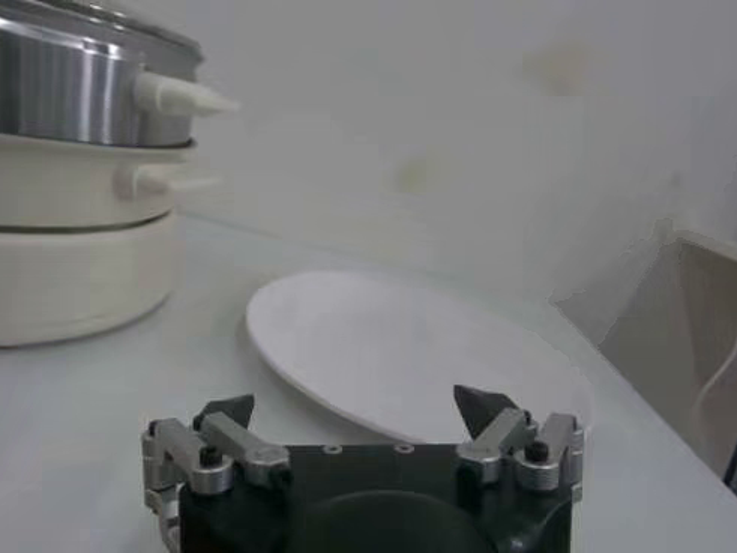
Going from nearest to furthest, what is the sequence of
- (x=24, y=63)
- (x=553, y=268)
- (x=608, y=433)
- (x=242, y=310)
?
(x=24, y=63)
(x=608, y=433)
(x=242, y=310)
(x=553, y=268)

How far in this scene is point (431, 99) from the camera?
0.694 meters

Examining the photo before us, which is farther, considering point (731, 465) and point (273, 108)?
point (273, 108)

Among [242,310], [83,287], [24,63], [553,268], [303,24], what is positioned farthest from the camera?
[553,268]

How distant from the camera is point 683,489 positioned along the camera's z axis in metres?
0.381

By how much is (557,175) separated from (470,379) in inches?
15.65

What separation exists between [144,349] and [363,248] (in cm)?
42.8

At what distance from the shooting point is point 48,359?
1.088 ft

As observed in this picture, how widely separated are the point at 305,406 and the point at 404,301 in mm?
244

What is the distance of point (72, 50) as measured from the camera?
281mm

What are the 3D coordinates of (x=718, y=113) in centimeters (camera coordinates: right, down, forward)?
(47.0, -21.9, 69.9)

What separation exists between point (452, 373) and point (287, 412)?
174 millimetres

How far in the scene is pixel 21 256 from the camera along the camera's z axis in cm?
30.2

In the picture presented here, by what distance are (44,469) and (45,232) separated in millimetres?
151

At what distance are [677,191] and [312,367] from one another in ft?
2.023

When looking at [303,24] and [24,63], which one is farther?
[303,24]

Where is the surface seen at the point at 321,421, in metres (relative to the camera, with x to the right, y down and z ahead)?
(-0.033, 0.102, 0.346)

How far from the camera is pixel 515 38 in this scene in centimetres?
67.0

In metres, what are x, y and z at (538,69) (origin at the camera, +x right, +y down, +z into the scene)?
(0.226, -0.276, 0.682)

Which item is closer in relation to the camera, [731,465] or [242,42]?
[731,465]

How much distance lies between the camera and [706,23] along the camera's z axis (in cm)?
66.6

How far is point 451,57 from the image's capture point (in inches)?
26.68

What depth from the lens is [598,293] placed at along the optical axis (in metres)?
0.774
